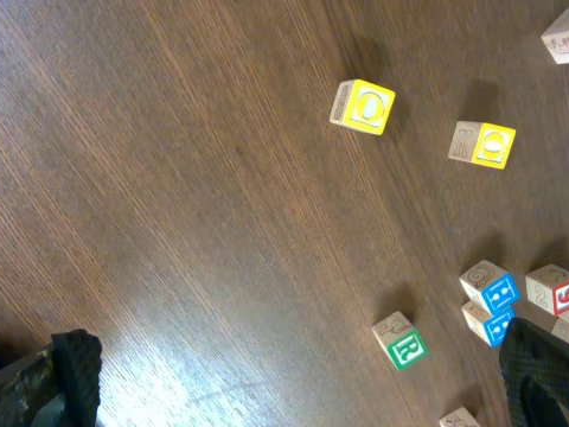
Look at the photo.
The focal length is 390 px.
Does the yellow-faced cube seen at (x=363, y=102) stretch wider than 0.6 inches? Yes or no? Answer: yes
